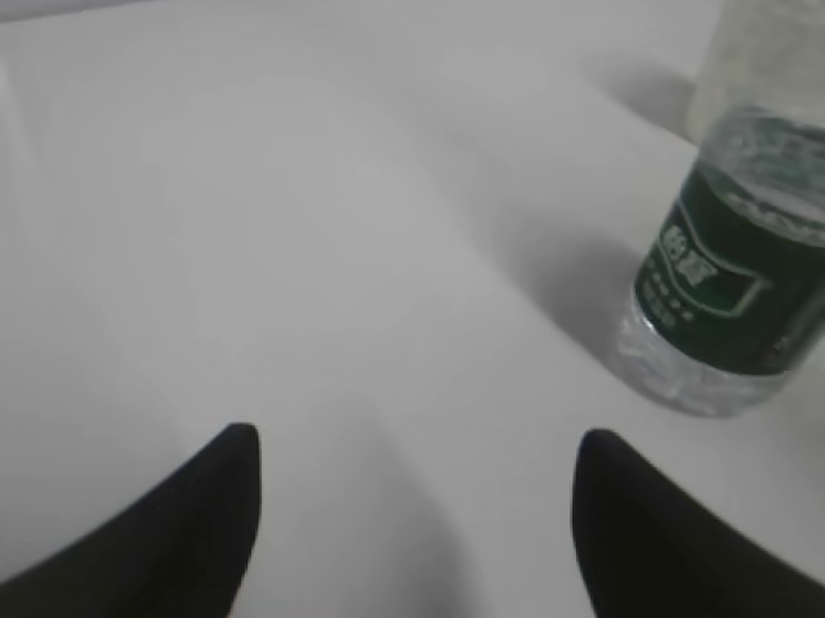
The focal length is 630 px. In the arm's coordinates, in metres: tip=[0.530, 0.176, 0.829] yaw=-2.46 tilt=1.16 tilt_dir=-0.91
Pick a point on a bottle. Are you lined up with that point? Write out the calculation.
Bottle: pixel (735, 283)
Where the gripper would land, going straight down: (409, 600)
Gap right in the image ≈ 0.084 m
Gap up in the image ≈ 0.063 m
Image right, in the arm's axes = (cos(yaw), sin(yaw)) = (cos(-2.46), sin(-2.46)) = (-0.777, -0.630)
Image up, in the arm's axes = (-sin(yaw), cos(yaw)) = (0.630, -0.777)
Move = gap right · image right + gap up · image up = 0.084 · (-0.777, -0.630) + 0.063 · (0.630, -0.777) = (-0.026, -0.102) m
Goal = tip + move = (0.530, 0.176) + (-0.026, -0.102) = (0.504, 0.074) m
Distance to move = √((-0.026)² + (-0.102)²) = 0.105 m
Lined up (within 0.02 m)? 0.105 ≥ 0.02, so no
